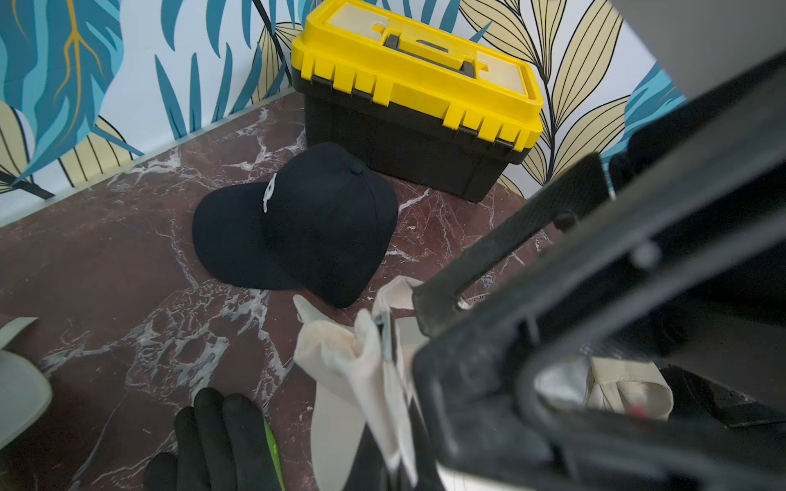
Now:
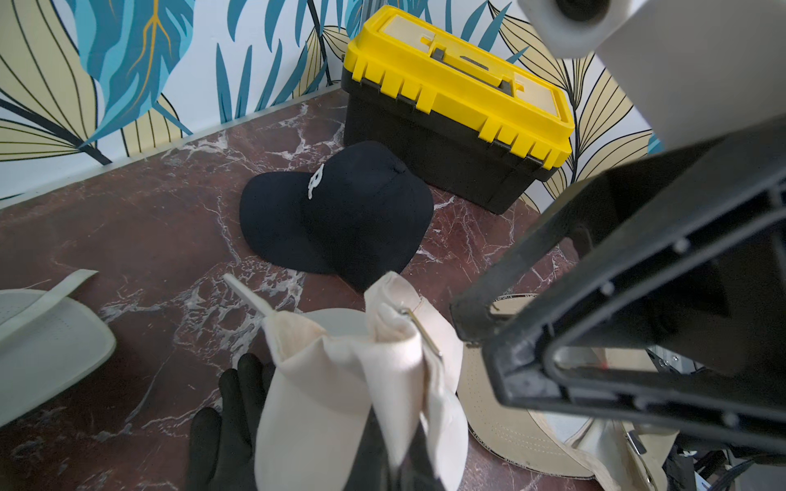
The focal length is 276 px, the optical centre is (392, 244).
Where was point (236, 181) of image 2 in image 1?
[190, 201]
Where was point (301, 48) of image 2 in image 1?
[253, 49]
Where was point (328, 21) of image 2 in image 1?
[280, 18]
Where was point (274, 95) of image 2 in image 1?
[231, 102]
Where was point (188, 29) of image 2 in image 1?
[117, 43]
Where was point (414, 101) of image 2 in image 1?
[370, 94]
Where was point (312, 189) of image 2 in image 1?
[266, 202]
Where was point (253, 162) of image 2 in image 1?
[209, 178]
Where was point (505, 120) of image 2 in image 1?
[469, 104]
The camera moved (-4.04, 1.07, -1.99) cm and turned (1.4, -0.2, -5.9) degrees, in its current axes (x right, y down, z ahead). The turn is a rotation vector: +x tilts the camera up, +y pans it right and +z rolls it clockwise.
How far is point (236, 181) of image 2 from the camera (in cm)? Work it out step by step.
In image 1: (190, 201)
Lens distortion: small
Without the rotation = (190, 201) rotated by (-1.4, 0.2, 5.9) degrees = (197, 188)
Disparity in x = 197 - 236 = -39 px
Pixels from centre = 197 - 392 = -195 px
Depth = (focal length * move right - pixels from centre * move ahead) / disparity = (276 * (-4.04) - (-195) * (-1.99)) / (-39) = (-1115.04 - 388.05) / (-39) = -1503.09 / (-39) = 38.5 cm
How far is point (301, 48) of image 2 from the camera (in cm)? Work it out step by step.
In image 1: (253, 49)
Lens distortion: small, but non-square pixels can throw off triangulation
Estimated depth: about 52.3 cm
